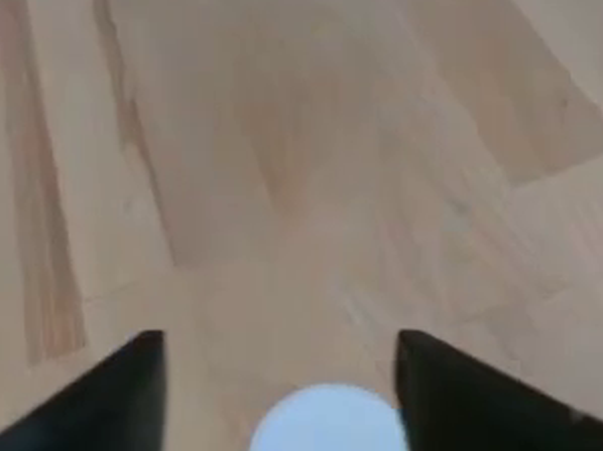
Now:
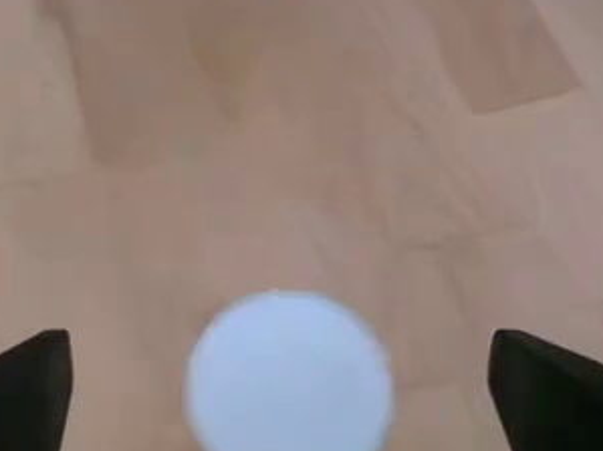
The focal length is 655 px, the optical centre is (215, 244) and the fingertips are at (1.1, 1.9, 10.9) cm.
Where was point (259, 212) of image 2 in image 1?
[317, 299]
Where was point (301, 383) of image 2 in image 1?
out of view
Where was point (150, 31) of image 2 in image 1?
[213, 143]
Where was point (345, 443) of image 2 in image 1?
out of view
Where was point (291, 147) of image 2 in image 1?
[343, 236]
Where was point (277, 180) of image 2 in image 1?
[332, 268]
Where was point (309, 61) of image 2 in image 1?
[354, 153]
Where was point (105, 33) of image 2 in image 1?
[177, 150]
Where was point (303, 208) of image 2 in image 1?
[357, 292]
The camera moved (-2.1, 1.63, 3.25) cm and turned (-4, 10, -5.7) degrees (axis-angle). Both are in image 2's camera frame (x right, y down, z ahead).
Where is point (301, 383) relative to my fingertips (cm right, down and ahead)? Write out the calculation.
Match in image 1: out of view, so can't triangulate
Depth ≈ 14.1 cm
Right of the camera = (x - centre x) × depth / focal length = (301 - 215) × 14.1 / 655 = 1.9 cm
Down from the camera = (y - centre y) × depth / focal length = (383 - 244) × 14.1 / 655 = 3.0 cm
From the fingertips = (right, down, depth) - fingertips = (1.9, 3.0, 14.1) - (1.1, 1.9, 10.9) = (0.8, 1.1, 3.2) cm
Would closing now pinch that exact spot? no
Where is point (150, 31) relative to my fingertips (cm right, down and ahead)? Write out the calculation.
Match in image 1: (213, 143)
Lens distortion: small
Without the rotation = (213, 143) rotated by (4, -10, 5.7) degrees = (110, 88)
Parallax in y = 88 - 31 = 57 px
Pixels from centre = 88 - 244 = -156 px
Depth = (focal length × move down - pixels from centre × move ahead) / parallax = (655 × 1.63 - (-156) × 3.25) / 57 = (1067.65 - (-507)) / 57 = 1574.65 / 57 = 27.6 cm
Right of the camera = (x - centre x) × depth / focal length = (150 - 215) × 27.6 / 655 = -2.7 cm
Down from the camera = (y - centre y) × depth / focal length = (31 - 244) × 27.6 / 655 = -9.0 cm
From the fingertips = (right, down, depth) - fingertips = (-2.7, -9.0, 27.6) - (1.1, 1.9, 10.9) = (-3.8, -10.9, 16.7) cm
Would closing now pinch that exact spot? no
